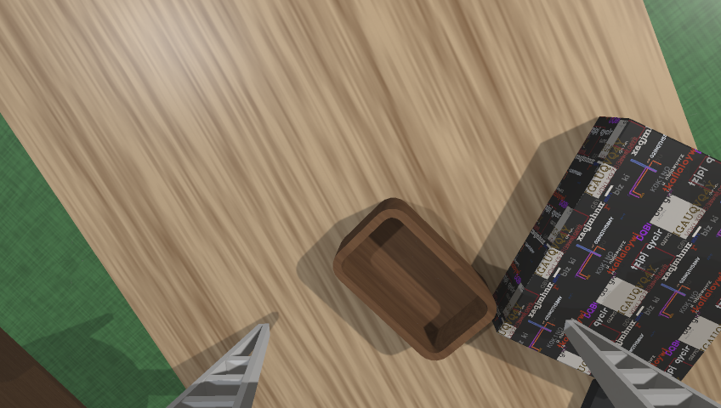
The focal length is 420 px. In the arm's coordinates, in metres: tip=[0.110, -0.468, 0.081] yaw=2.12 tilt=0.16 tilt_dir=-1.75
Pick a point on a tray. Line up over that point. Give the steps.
Tray: pixel (414, 280)
Spot straight below the gripper: (410, 227)
Error right in the image: about 0.004 m
Error up in the image: about -0.043 m
Image right, in the arm's axes = (cos(yaw), sin(yaw)) = (cos(2.12), sin(2.12)) = (-0.522, 0.853)
Image up, in the arm's axes = (-sin(yaw), cos(yaw)) = (-0.853, -0.522)
Move = error right * image right + error up * image up = 0.004 * (-0.522, 0.853) + (-0.043) * (-0.853, -0.522) = (0.035, 0.026) m
Goal = tip + move = (0.110, -0.468) + (0.035, 0.026) = (0.145, -0.442) m
Distance to move = sqrt(0.035^2 + 0.026^2) = 0.044 m
Lined up before the move (within 0.02 m)? 0.044 >= 0.02, so no
